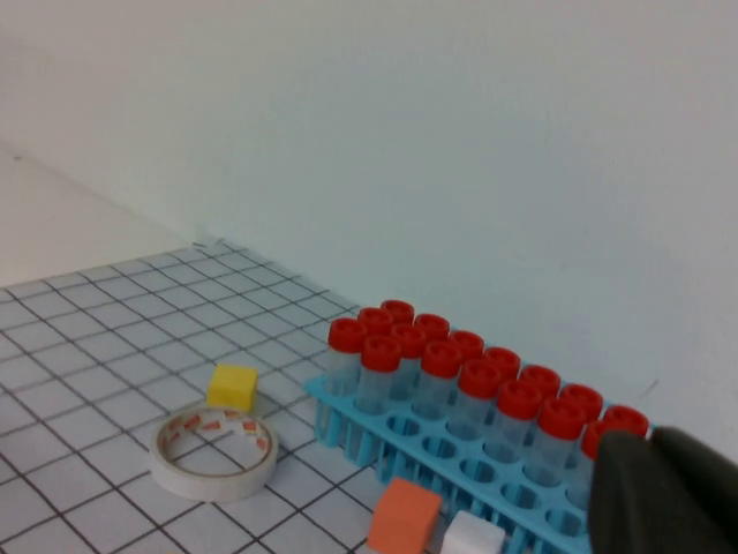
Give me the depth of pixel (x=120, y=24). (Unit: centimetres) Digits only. 86.7
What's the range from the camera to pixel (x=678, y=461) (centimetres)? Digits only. 9.8
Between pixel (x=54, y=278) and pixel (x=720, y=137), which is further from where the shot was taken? pixel (x=54, y=278)
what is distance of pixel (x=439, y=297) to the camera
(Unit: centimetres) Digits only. 69.2
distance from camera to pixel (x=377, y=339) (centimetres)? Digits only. 48.2
